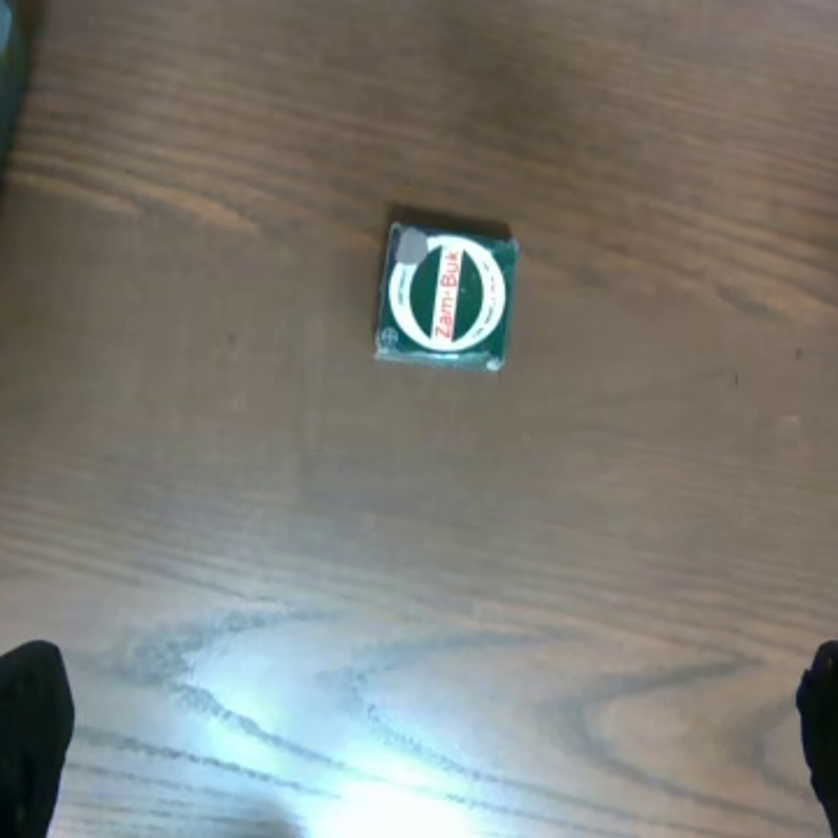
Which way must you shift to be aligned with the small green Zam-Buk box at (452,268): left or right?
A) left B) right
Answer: B) right
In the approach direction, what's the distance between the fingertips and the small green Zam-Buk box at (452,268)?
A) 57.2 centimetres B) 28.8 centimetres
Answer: B) 28.8 centimetres
